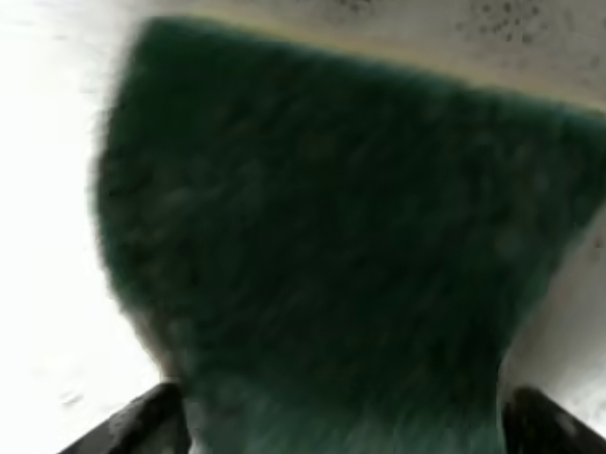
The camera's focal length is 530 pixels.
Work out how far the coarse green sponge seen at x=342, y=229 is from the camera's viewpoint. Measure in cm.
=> 8.5 centimeters
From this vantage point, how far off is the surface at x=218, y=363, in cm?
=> 9.5 centimeters
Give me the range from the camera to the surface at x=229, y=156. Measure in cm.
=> 8.5 centimeters
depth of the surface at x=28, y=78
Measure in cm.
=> 9.5 centimeters
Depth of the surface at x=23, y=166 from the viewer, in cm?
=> 10.1 centimeters
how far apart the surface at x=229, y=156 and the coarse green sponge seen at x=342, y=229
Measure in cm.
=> 2.1 centimeters
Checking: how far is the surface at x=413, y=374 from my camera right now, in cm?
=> 9.2 centimeters
